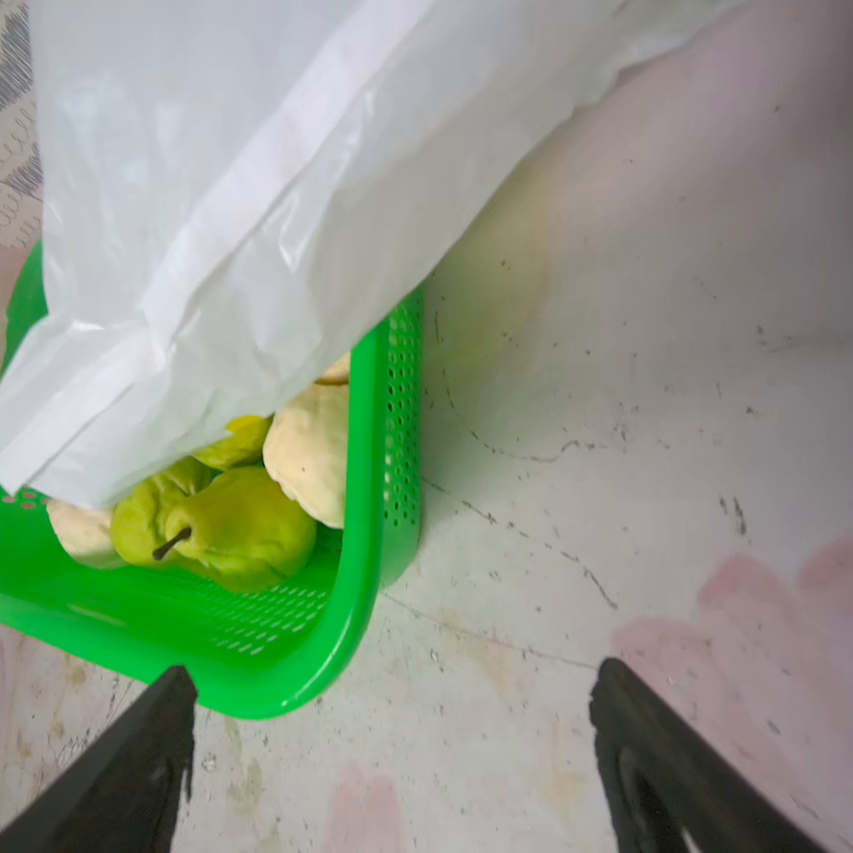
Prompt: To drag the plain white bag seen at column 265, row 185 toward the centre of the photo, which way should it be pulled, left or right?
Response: right

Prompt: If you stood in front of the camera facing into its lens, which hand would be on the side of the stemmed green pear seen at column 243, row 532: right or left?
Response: right

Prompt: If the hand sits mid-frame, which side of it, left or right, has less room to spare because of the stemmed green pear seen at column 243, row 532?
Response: left

